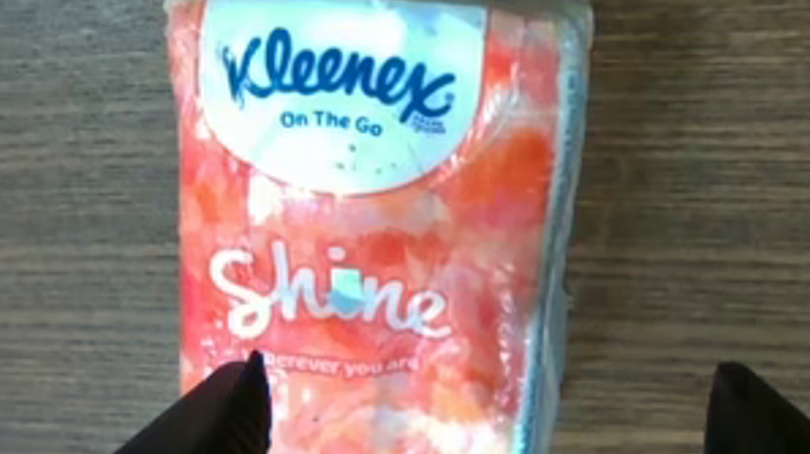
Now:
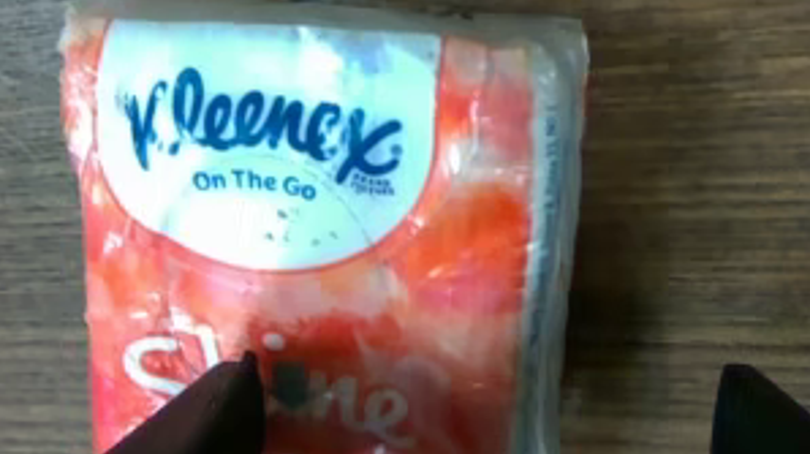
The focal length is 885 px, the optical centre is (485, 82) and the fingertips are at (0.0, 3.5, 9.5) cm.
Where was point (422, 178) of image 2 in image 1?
[469, 120]
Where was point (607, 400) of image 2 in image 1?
[594, 305]
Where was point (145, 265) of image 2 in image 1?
[232, 188]
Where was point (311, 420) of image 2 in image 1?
[361, 318]
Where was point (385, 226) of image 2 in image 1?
[436, 159]
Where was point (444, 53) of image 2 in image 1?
[490, 21]
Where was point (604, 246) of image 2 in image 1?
[598, 179]
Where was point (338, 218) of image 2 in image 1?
[398, 152]
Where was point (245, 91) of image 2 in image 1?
[326, 47]
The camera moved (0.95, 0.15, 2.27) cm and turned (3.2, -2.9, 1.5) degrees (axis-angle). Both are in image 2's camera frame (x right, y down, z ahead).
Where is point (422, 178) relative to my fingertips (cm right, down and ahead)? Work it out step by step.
In image 1: (469, 120)
Lens distortion: small
Corrected for the turn = (469, 120) rotated by (-3.2, 2.9, -1.5) degrees = (515, 170)
Disparity in x = 515 - 422 = 93 px
Pixels from centre = 515 - 485 = 30 px
Depth = (focal length * move right - pixels from centre * move ahead) / disparity = (885 * 0.95 - 30 * 2.27) / 93 = (840.75 - 68.1) / 93 = 772.65 / 93 = 8.3 cm
Right of the camera = (x - centre x) * depth / focal length = (422 - 485) * 8.3 / 885 = -0.6 cm
Down from the camera = (y - centre y) * depth / focal length = (178 - 82) * 8.3 / 885 = 0.9 cm
From the fingertips = (right, down, depth) - fingertips = (-0.6, 0.9, 8.3) - (0.0, 3.5, 9.5) = (-0.6, -2.6, -1.2) cm
Would closing now pinch that exact spot? no
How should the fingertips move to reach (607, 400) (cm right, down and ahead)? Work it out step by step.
In image 1: (594, 305)
Lens distortion: small
Corrected for the turn = (594, 305) rotated by (-3.2, 2.9, -1.5) degrees = (649, 357)
Disparity in y = 357 - 400 = -43 px
Pixels from centre = 357 - 82 = 275 px
Depth = (focal length * move down - pixels from centre * move ahead) / disparity = (885 * 0.15 - 275 * 2.27) / (-43) = (132.75 - 624.25) / (-43) = -491.5 / (-43) = 11.4 cm
Right of the camera = (x - centre x) * depth / focal length = (607 - 485) * 11.4 / 885 = 1.6 cm
Down from the camera = (y - centre y) * depth / focal length = (400 - 82) * 11.4 / 885 = 4.1 cm
From the fingertips = (right, down, depth) - fingertips = (1.6, 4.1, 11.4) - (0.0, 3.5, 9.5) = (1.6, 0.6, 1.9) cm
Would closing now pinch that exact spot? maybe
